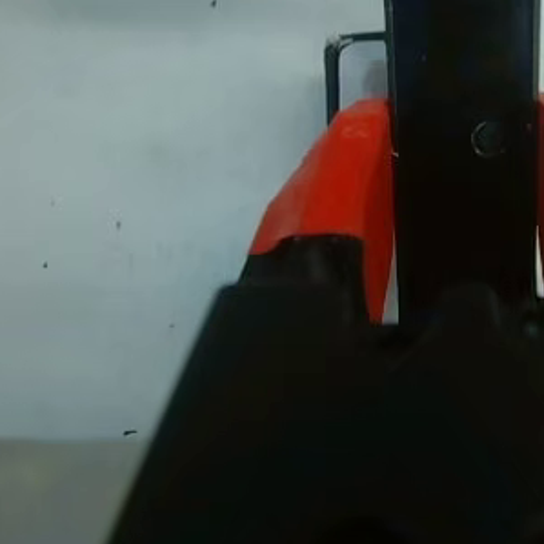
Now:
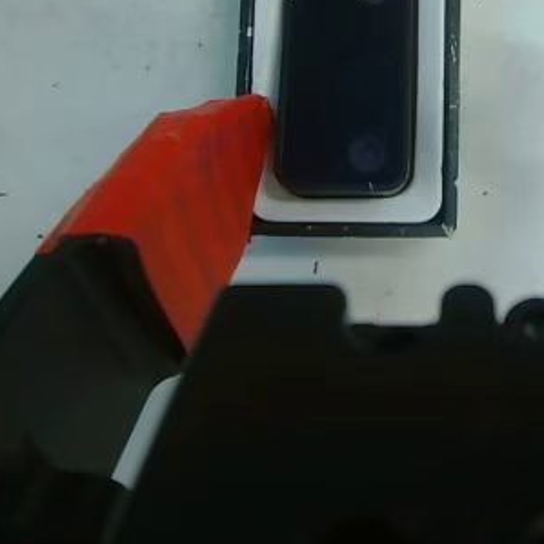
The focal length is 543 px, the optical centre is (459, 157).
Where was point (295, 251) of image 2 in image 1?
hidden
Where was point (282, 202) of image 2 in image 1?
hidden
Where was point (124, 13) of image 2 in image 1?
[226, 249]
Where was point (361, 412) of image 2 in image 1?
on the gripper
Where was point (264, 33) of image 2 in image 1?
hidden
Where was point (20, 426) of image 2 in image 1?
on the gripper
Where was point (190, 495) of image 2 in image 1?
on the gripper
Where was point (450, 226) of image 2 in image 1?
out of view
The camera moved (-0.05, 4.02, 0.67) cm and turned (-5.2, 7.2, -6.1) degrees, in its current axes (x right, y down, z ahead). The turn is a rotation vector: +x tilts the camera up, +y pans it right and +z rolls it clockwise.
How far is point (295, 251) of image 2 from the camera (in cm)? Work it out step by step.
Match in image 1: hidden, so can't triangulate
Depth by eye ≈ 13.7 cm
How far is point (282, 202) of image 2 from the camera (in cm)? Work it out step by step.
Match in image 1: hidden, so can't triangulate
Depth by eye ≈ 11.8 cm
